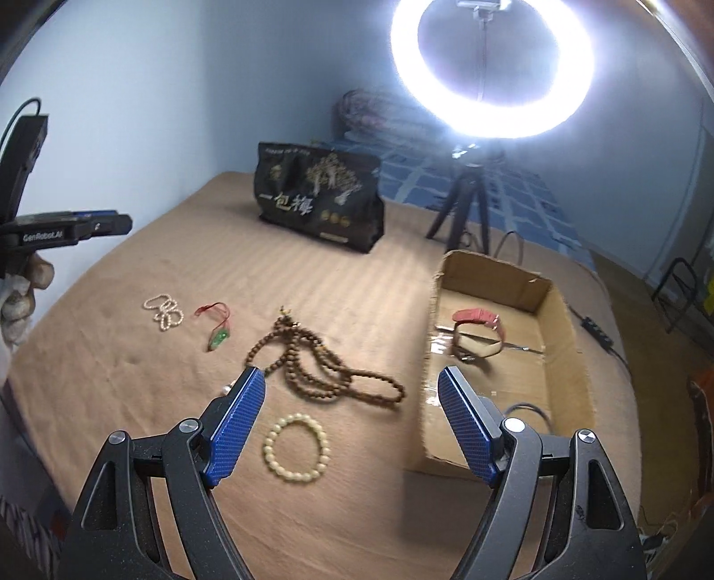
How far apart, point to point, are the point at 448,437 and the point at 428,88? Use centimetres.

Around 40 centimetres.

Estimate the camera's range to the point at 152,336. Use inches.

It's 11 inches away.

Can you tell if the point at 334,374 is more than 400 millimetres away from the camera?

no

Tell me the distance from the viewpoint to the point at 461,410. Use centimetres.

It's 8 centimetres away.

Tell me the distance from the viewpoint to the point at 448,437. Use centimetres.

Roughly 21 centimetres from the viewpoint.

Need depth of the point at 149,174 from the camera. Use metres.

Estimated at 0.44 metres.

